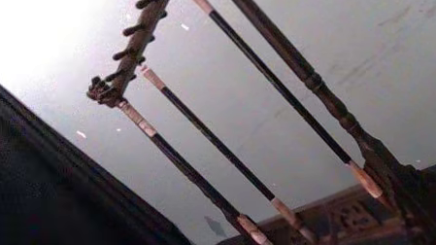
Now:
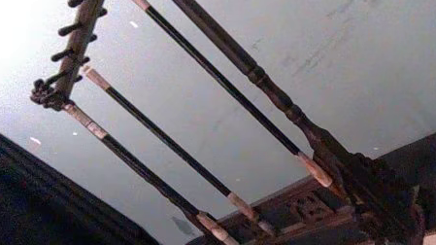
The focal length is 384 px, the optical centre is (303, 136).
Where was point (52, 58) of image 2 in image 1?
[114, 57]
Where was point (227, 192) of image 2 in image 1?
[271, 197]
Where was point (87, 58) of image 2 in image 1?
[143, 58]
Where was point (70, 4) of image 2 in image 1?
[137, 6]
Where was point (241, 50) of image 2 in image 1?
[300, 56]
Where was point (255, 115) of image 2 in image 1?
[309, 121]
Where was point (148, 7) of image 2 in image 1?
[211, 11]
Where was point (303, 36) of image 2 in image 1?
[353, 44]
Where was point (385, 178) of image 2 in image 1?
[435, 192]
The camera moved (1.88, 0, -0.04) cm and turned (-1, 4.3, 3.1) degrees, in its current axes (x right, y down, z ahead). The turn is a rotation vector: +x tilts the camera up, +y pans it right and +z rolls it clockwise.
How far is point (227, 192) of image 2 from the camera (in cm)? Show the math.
Match in image 1: (271, 197)
Lens distortion: small
Corrected for the turn = (271, 197) rotated by (1, -4.3, -3.1) degrees = (245, 193)
Disparity in x = 245 - 227 = 18 px
Pixels from centre = 245 - 303 = -58 px
Depth = (focal length * move right - pixels from centre * move ahead) / disparity = (384 * 1.88 - (-58) * (-0.04)) / 18 = (721.92 - 2.32) / 18 = 719.6 / 18 = 40.0 cm
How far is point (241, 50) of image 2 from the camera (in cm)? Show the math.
Match in image 1: (300, 56)
Lens distortion: small
Corrected for the turn = (300, 56) rotated by (1, -4.3, -3.1) degrees = (267, 50)
Disparity in x = 267 - 241 = 26 px
Pixels from centre = 267 - 303 = -36 px
Depth = (focal length * move right - pixels from centre * move ahead) / disparity = (384 * 1.88 - (-36) * (-0.04)) / 26 = (721.92 - 1.44) / 26 = 720.48 / 26 = 27.7 cm
